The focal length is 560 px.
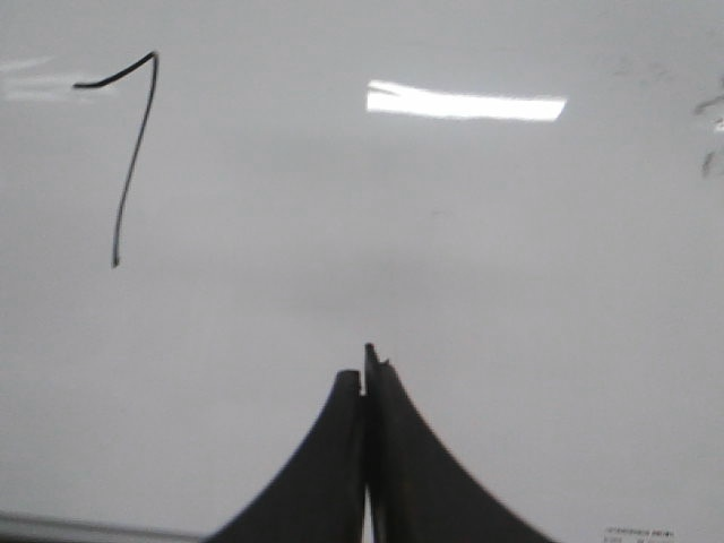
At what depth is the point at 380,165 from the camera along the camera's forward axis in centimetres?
35.4

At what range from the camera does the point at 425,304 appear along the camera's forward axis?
14.52 inches

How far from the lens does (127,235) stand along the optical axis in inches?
14.98

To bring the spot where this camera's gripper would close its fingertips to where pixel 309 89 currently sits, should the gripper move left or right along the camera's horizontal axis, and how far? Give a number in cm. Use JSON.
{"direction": "left", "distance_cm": 3.4}

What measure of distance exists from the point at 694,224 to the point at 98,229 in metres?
0.380

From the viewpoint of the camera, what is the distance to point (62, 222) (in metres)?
0.382

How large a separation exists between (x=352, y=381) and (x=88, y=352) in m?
0.352

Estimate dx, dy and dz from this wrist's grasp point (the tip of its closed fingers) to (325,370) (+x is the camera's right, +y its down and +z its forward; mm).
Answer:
(-26, 45, 268)

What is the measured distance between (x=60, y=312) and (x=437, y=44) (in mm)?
311

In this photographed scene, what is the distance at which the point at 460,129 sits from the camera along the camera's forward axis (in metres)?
0.344

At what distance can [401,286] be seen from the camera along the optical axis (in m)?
0.368

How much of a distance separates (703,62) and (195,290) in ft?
1.123

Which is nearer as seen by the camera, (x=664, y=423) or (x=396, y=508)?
(x=396, y=508)

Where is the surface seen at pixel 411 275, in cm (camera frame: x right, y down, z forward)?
(3.5, 1.1, 36.6)

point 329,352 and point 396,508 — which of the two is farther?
point 329,352

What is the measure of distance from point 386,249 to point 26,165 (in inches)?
9.75

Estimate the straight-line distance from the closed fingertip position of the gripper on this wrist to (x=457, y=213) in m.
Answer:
0.253

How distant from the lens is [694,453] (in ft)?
1.187

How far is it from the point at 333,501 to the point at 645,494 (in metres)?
0.384

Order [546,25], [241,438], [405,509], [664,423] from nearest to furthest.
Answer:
[405,509] < [546,25] < [664,423] < [241,438]

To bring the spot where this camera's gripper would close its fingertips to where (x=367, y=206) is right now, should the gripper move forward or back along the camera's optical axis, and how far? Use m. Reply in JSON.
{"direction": "forward", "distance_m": 0.244}

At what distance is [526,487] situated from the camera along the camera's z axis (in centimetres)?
38.6

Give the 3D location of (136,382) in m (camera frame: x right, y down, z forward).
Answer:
(-0.159, 0.089, 0.401)

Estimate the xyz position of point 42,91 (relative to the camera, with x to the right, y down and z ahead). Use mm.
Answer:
(-206, -109, 366)

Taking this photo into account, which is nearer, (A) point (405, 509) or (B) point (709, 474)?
(A) point (405, 509)

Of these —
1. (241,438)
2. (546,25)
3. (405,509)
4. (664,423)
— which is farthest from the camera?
(241,438)

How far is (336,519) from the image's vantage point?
65 mm
